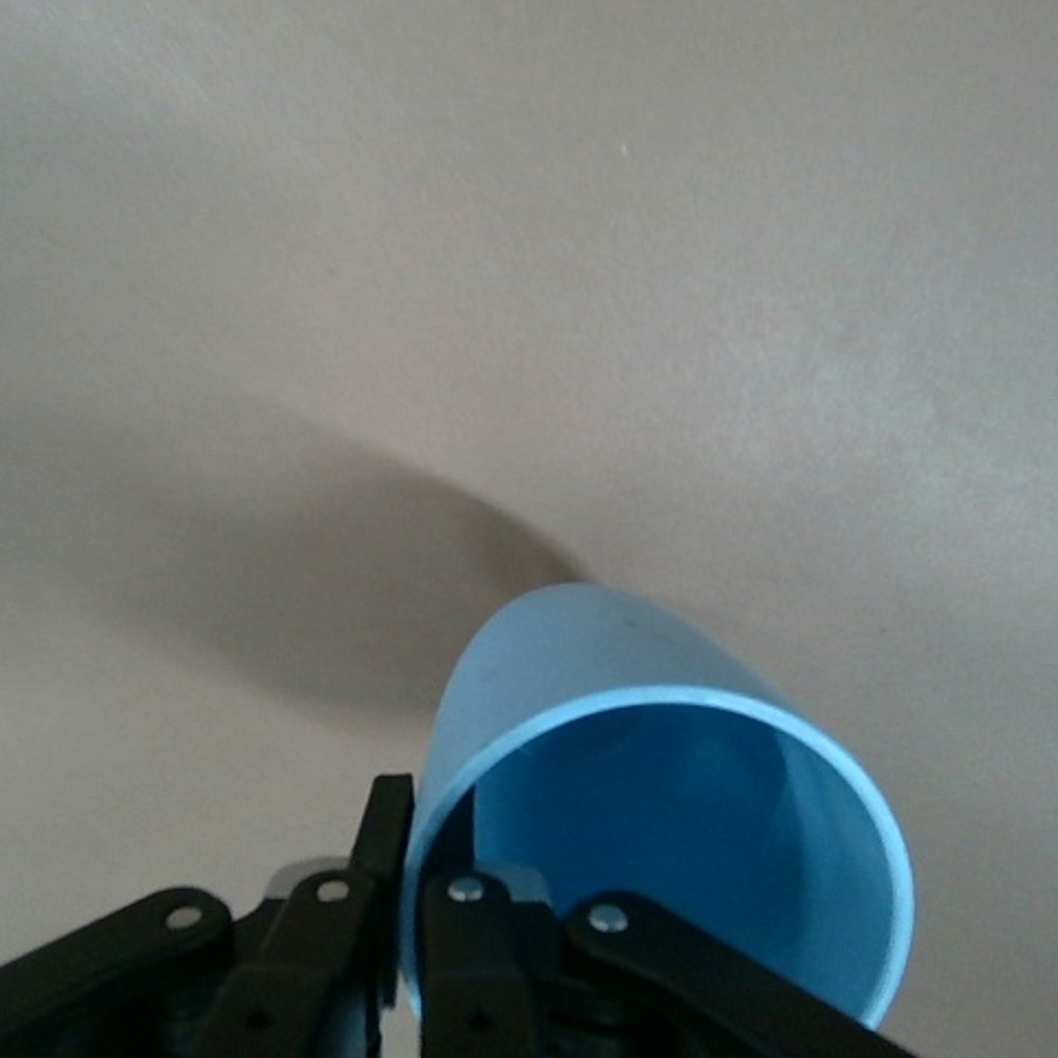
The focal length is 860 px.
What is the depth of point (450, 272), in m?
0.21
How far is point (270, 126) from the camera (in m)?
0.20
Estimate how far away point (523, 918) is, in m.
0.12
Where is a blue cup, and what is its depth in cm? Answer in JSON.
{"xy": [622, 754], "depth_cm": 22.4}
